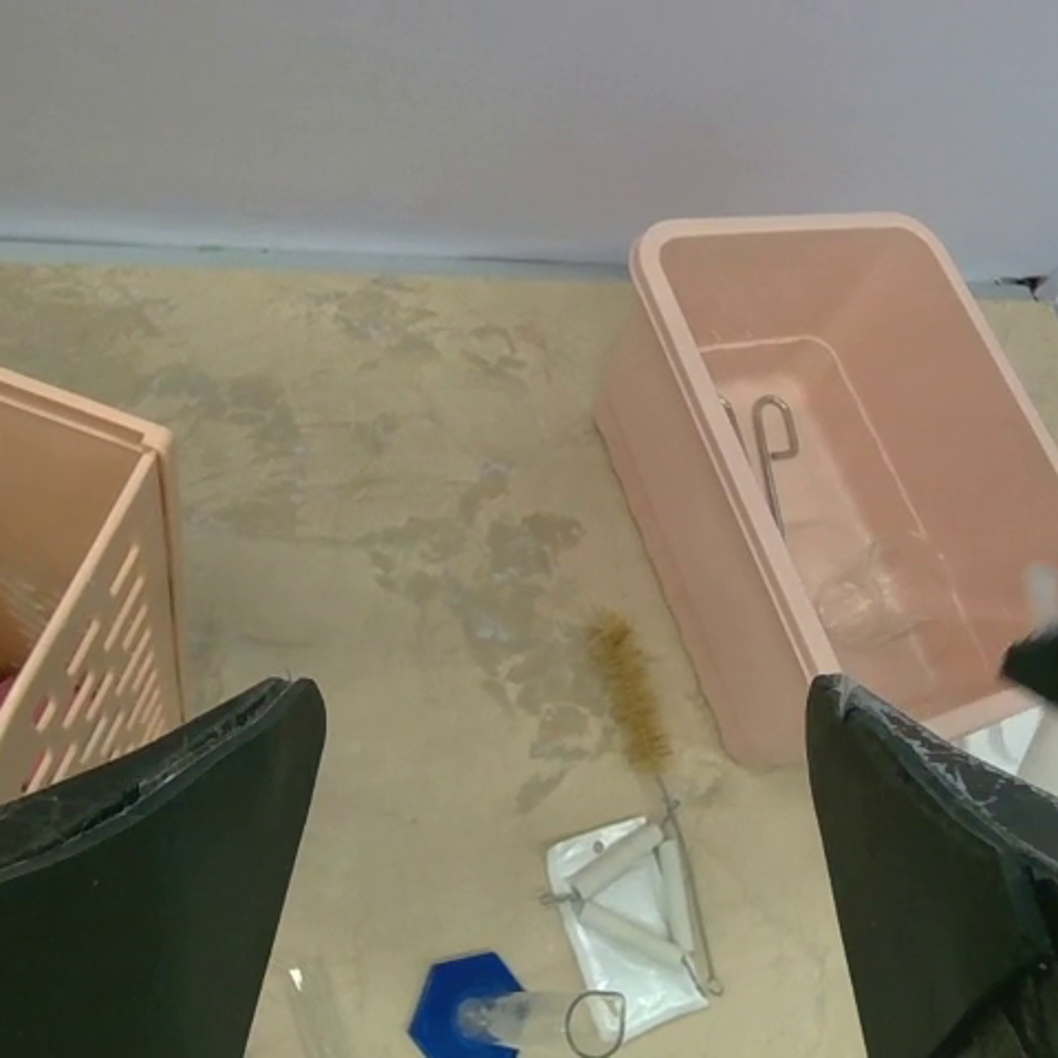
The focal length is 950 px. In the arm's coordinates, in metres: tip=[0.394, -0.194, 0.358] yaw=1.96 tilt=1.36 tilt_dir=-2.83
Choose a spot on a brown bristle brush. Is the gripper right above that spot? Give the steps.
Brown bristle brush: pixel (618, 655)
Spot straight below the gripper: (331, 938)
Gap right in the image ≈ 0.138 m
Gap up in the image ≈ 0.154 m
Image right, in the arm's axes = (cos(yaw), sin(yaw)) = (cos(1.96), sin(1.96)) = (-0.379, 0.925)
Image up, in the arm's axes = (-sin(yaw), cos(yaw)) = (-0.925, -0.379)
Move = gap right × image right + gap up × image up = 0.138 × (-0.379, 0.925) + 0.154 × (-0.925, -0.379) = (-0.195, 0.069) m
Goal = tip + move = (0.394, -0.194) + (-0.195, 0.069) = (0.199, -0.125) m
Length of the move = √((-0.195)² + 0.069²) = 0.207 m
Lined up (within 0.02 m)? 0.207 ≥ 0.02, so no
